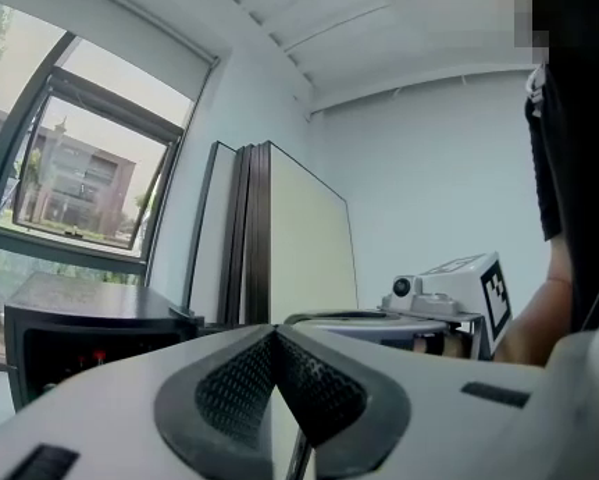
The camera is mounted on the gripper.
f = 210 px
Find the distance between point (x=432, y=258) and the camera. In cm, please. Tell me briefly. Approximately 123.8 cm.
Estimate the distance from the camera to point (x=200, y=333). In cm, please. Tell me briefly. 39.1 cm from the camera.
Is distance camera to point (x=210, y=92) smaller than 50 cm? No
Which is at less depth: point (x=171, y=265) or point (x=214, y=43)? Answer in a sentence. I'd say point (x=171, y=265).
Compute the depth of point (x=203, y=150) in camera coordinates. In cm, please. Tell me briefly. Approximately 98.0 cm.
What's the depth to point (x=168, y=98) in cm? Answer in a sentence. The depth is 103.4 cm.
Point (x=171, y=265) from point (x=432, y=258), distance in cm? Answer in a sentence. I get 148.5 cm.
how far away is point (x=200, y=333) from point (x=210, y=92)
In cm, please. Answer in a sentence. It's about 137.4 cm.
